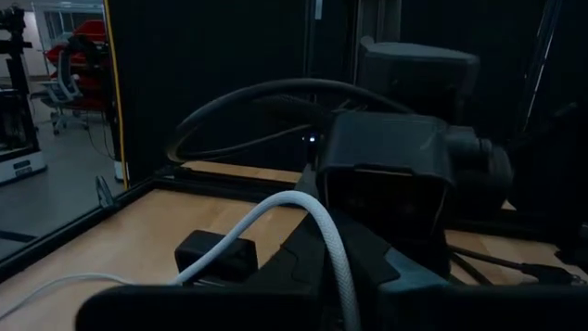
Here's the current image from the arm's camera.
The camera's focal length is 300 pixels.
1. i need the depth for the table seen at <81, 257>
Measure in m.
0.392 m
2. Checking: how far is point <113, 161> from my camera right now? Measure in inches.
106.1 in
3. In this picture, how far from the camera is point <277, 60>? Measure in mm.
1026 mm
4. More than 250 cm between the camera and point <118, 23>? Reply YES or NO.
NO
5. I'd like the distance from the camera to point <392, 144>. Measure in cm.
11.7 cm
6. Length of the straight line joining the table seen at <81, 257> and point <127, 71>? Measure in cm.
98.0 cm
